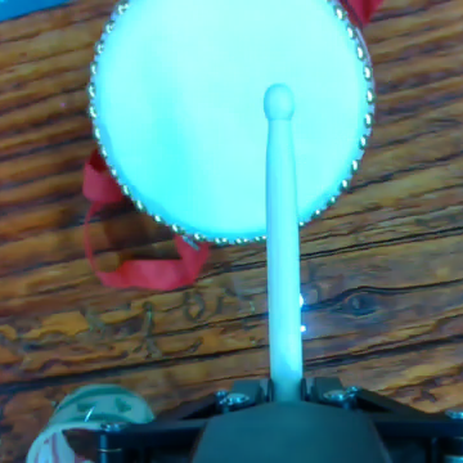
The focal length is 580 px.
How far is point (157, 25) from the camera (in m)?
0.326
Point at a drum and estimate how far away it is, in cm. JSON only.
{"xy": [192, 58], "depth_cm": 33.0}
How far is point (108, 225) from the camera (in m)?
0.469
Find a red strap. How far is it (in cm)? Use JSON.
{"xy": [161, 275], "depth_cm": 46.9}
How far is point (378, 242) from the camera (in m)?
0.478
